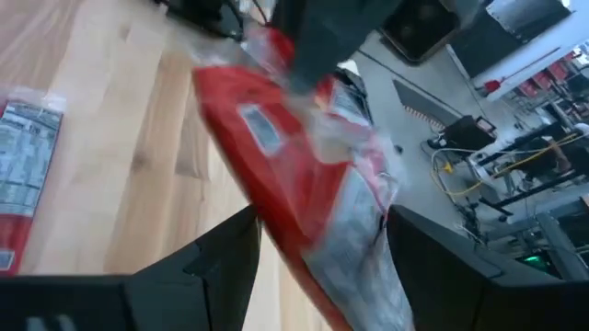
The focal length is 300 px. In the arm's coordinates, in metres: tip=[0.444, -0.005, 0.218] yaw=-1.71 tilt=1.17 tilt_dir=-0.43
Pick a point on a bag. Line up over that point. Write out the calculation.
Bag: at (304, 184)
Spot straight below the gripper: (327, 218)
Error right in the image: about -0.017 m
Error up in the image: about 0.003 m
Image right, in the arm's axes = (cos(yaw), sin(yaw)) = (cos(-1.71), sin(-1.71)) = (-0.139, -0.990)
Image up, in the arm's axes = (-sin(yaw), cos(yaw)) = (0.990, -0.139)
Move = error right * image right + error up * image up = -0.017 * (-0.139, -0.990) + 0.003 * (0.990, -0.139) = (0.005, 0.016) m
Goal = tip + move = (0.444, -0.005) + (0.005, 0.016) = (0.449, 0.011) m
Length of the move = sqrt(0.005^2 + 0.016^2) = 0.017 m
Lined up to begin with (within 0.02 m)? 0.017 < 0.02, so yes
